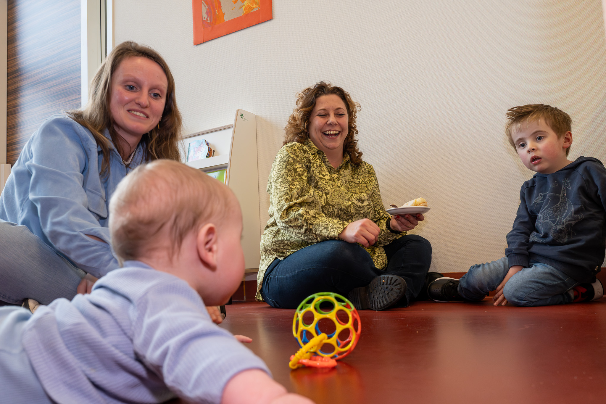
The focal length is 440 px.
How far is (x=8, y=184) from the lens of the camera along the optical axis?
3.82ft

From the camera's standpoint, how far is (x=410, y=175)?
7.52ft

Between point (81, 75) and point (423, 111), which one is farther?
point (81, 75)

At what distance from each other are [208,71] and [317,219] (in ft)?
5.43

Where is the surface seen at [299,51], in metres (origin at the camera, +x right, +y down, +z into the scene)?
(-0.02, -0.88, 2.61)

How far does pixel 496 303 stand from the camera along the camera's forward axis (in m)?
1.71

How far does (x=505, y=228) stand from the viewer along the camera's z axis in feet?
6.78

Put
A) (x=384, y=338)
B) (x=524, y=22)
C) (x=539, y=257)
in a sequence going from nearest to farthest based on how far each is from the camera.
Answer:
(x=384, y=338) < (x=539, y=257) < (x=524, y=22)

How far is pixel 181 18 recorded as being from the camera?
3.04 m

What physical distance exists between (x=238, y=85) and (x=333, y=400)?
2484 millimetres

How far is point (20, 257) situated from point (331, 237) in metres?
1.02

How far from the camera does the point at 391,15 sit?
2352mm

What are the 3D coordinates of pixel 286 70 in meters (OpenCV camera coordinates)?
(-0.10, -0.78, 2.65)

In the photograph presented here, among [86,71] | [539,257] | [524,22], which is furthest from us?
[86,71]

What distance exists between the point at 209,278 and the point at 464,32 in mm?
2079

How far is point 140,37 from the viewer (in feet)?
10.5

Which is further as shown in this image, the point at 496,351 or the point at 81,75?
the point at 81,75

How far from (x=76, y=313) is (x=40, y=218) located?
2.05 feet

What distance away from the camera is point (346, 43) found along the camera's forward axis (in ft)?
8.10

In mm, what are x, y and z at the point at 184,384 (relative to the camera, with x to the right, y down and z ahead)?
(-109, 167, 408)

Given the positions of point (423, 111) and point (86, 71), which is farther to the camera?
point (86, 71)

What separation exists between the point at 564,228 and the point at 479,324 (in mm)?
726

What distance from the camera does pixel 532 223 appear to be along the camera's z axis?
1.80m
